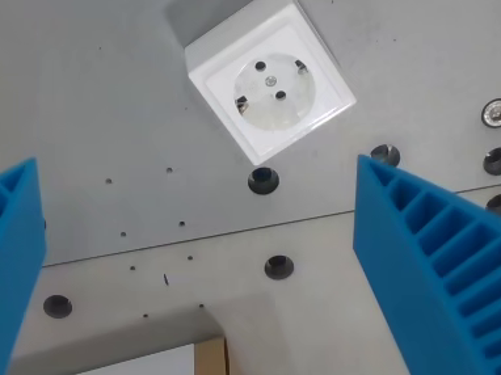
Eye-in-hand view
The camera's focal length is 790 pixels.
- From where this photo was taken, how far away is the white socket at [262, 67]?
- 40 cm
- Tell me how wide the white socket at [262, 67] is.
- 6 cm
